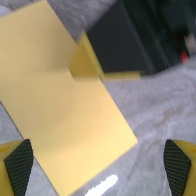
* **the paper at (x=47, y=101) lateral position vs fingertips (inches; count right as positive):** -2.2
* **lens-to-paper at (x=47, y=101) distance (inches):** 8.6
